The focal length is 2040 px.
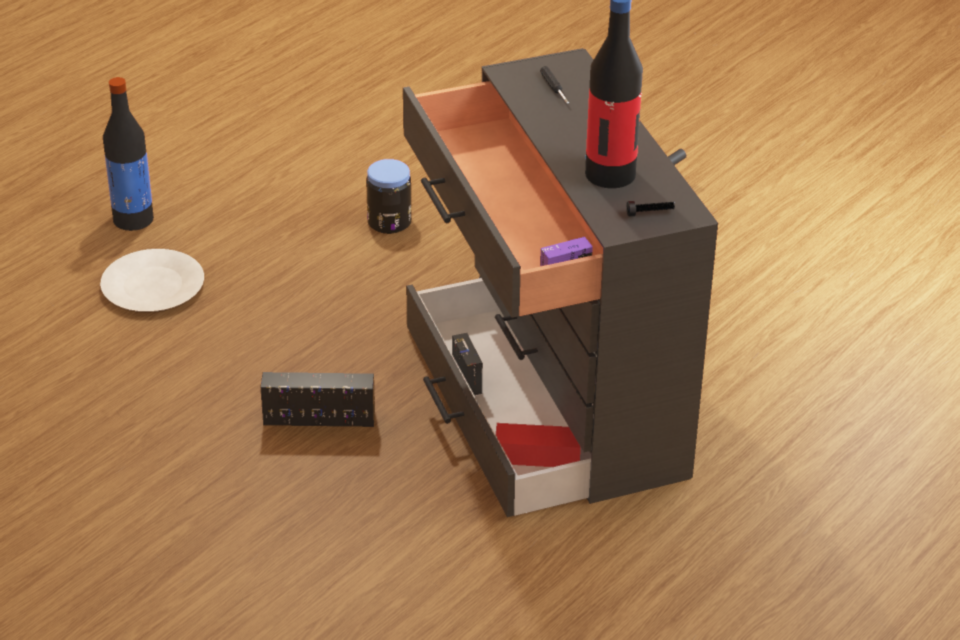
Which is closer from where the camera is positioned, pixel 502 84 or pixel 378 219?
pixel 502 84

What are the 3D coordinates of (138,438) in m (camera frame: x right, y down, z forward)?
(-0.560, 0.194, 3.342)

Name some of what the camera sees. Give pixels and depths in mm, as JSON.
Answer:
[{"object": "jar", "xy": [389, 196], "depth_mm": 3735}, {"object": "box", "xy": [318, 399], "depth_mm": 3333}]

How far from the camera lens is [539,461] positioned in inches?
129.11

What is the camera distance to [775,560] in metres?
3.136

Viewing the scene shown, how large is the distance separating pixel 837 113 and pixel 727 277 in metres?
0.617

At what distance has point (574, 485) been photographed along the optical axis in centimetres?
320.7

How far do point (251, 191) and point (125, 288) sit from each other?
0.369 meters

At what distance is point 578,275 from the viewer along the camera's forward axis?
9.661 feet

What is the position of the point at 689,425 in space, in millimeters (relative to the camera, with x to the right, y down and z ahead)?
(329, 166, 3201)

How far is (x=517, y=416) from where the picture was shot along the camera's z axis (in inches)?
133.13

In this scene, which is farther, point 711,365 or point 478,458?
point 711,365

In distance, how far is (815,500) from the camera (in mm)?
3242

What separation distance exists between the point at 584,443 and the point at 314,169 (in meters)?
1.055

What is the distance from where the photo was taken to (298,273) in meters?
3.697

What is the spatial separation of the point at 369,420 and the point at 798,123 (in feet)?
4.075

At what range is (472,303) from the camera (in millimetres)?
3575

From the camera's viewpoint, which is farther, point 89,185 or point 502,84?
point 89,185
